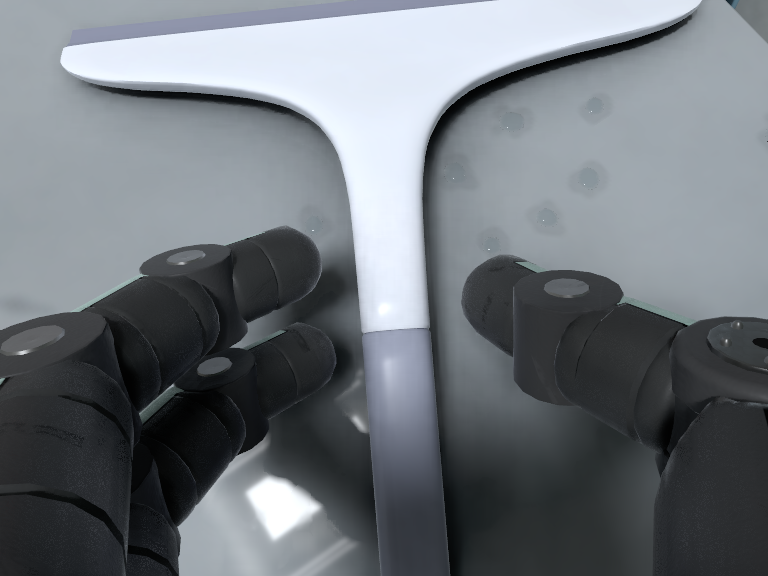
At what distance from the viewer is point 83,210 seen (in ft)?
0.681

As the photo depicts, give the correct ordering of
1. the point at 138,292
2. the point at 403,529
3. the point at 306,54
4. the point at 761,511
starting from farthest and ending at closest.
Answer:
the point at 306,54 > the point at 403,529 > the point at 138,292 > the point at 761,511

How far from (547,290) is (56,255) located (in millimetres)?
183

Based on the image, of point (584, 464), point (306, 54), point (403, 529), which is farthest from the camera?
point (306, 54)

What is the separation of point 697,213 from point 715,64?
0.061m

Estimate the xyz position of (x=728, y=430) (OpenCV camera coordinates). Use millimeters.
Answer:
(48, 20, 74)

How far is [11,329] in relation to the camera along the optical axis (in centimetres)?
9.5

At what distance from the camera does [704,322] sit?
3.86 inches

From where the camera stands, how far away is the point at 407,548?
156 mm

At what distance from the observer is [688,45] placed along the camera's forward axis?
0.207 metres

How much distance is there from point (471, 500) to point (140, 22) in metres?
0.229

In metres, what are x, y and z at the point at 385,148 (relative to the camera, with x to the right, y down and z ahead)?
(0.001, -0.046, 0.176)

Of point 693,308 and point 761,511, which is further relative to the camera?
point 693,308

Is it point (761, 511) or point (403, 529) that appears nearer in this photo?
point (761, 511)

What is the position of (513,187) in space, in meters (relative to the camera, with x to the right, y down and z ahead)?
(0.048, -0.038, 0.199)

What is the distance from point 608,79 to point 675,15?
3.0 centimetres

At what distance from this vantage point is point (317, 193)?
0.203 m

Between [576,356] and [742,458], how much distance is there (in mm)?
43

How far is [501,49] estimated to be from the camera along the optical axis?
193mm

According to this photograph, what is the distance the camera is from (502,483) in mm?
179

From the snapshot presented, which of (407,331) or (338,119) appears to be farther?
(338,119)

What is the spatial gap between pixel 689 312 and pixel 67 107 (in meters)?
0.252

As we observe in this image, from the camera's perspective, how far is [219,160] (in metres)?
0.208
